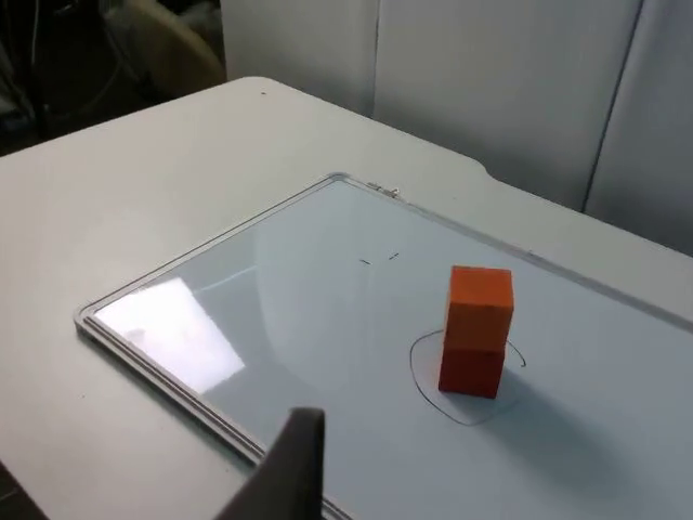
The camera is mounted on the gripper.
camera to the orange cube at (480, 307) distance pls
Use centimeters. 50.2 centimetres.
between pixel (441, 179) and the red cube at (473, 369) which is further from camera Pixel (441, 179).
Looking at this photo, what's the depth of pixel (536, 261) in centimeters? 72.6 centimetres.
